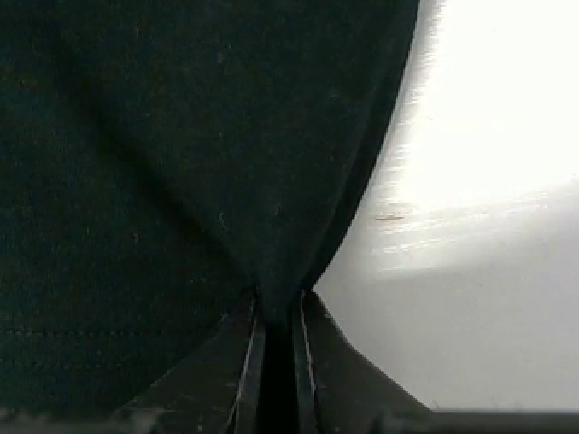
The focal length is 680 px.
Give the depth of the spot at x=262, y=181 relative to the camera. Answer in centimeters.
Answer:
The spot at x=262, y=181 appears at a camera distance of 13.3 centimetres.
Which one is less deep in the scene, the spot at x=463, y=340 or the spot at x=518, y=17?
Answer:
From the camera's viewpoint, the closer of the spot at x=463, y=340 and the spot at x=518, y=17 is the spot at x=518, y=17.
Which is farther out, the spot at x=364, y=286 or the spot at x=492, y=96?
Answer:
Between the spot at x=364, y=286 and the spot at x=492, y=96, the one lying at greater depth is the spot at x=364, y=286.
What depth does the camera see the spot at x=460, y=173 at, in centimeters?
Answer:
From the viewpoint of this photo, the spot at x=460, y=173 is 12.9 centimetres away.
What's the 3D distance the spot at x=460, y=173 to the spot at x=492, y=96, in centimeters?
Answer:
Measured point to point, the spot at x=460, y=173 and the spot at x=492, y=96 are 1.6 centimetres apart.
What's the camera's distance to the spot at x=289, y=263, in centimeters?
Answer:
Looking through the camera, the spot at x=289, y=263 is about 13.4 centimetres away.
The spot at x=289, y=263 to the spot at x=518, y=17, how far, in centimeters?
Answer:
As the crow flies, the spot at x=289, y=263 to the spot at x=518, y=17 is 6.2 centimetres.
